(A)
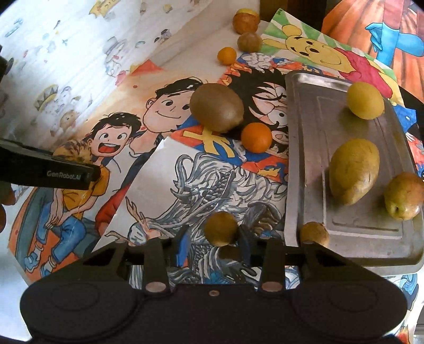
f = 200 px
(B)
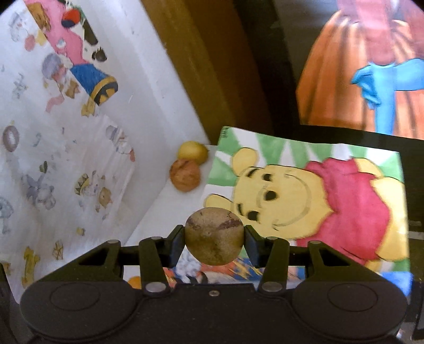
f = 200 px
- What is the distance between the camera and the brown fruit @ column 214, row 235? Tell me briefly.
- 12.3 cm or so.
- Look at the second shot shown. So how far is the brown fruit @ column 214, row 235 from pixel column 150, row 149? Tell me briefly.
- Best guess: 31.9 cm.
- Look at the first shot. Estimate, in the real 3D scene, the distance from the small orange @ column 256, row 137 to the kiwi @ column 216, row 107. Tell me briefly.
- I'd say 5.1 cm.
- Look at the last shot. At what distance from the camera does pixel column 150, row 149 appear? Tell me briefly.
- The depth is 39.4 cm.
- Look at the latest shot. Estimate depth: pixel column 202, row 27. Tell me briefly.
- It's roughly 26.9 cm from the lens.
